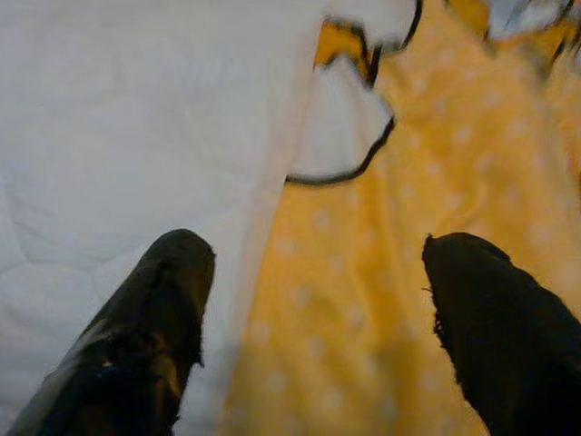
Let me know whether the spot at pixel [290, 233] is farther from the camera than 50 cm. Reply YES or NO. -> NO
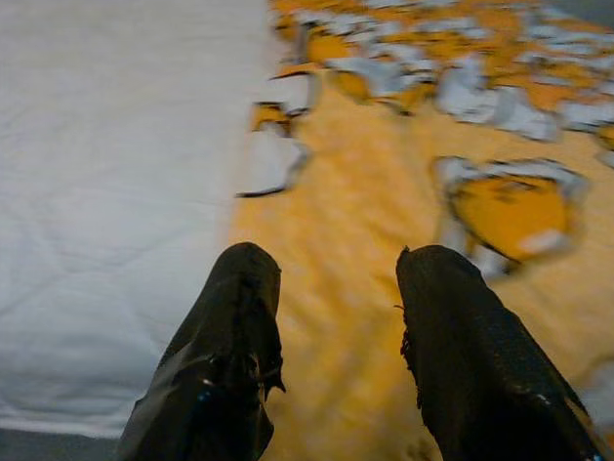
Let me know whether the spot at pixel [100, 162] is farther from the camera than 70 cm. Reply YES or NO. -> NO
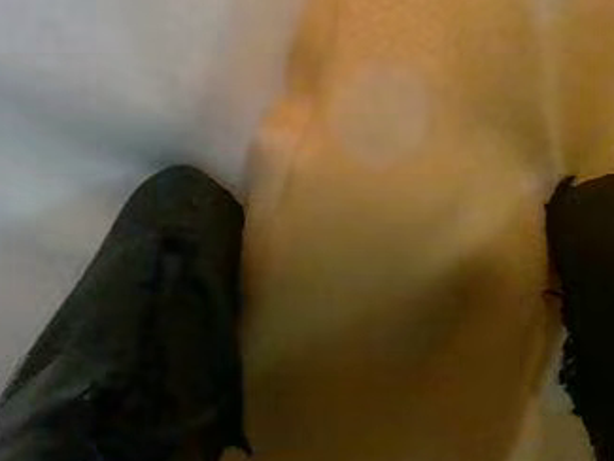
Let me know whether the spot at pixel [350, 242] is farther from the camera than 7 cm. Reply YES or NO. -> YES
